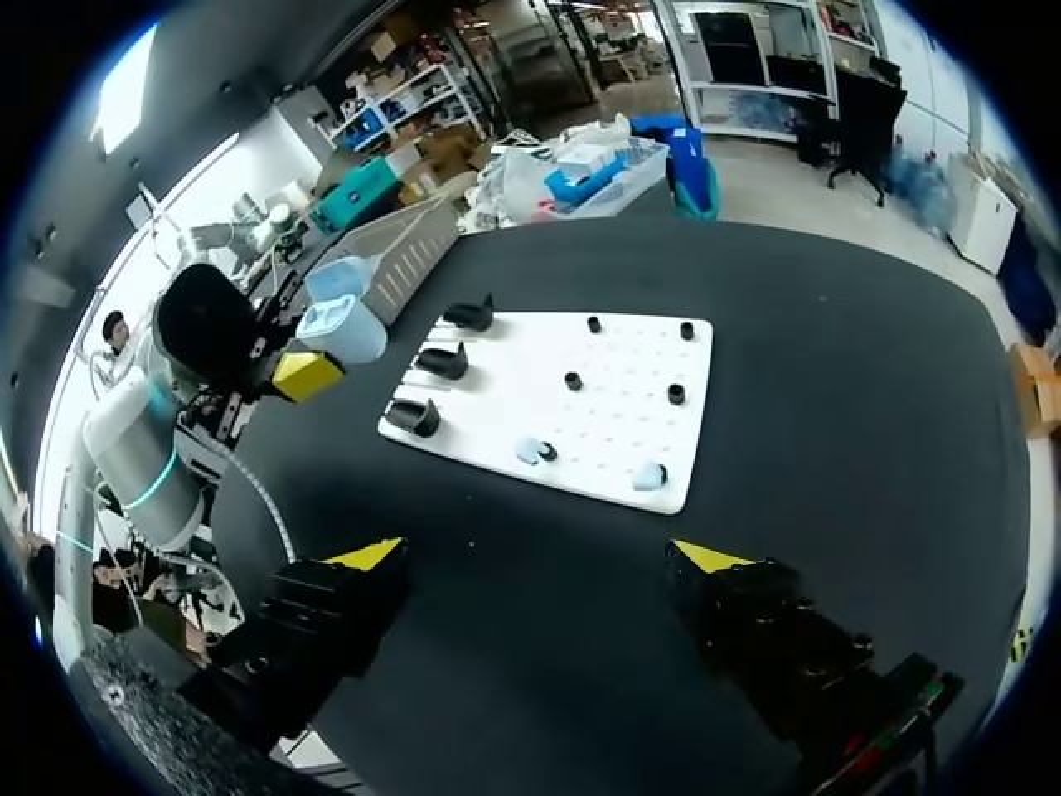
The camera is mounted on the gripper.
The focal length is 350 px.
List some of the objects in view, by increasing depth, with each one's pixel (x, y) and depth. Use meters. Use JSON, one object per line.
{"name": "light blue plastic part", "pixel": [650, 476], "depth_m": 0.185}
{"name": "light blue plastic part", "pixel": [529, 450], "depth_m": 0.223}
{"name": "white pegboard", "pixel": [629, 393], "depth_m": 0.253}
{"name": "black plastic hook", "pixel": [421, 420], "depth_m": 0.270}
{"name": "black plastic hook", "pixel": [438, 362], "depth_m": 0.308}
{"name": "black plastic hook", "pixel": [465, 315], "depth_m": 0.338}
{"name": "white plastic basket", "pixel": [406, 244], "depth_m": 0.439}
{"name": "white plastic basket", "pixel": [645, 160], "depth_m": 0.636}
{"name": "cardboard box", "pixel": [450, 151], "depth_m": 2.200}
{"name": "cardboard box", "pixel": [420, 181], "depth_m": 2.204}

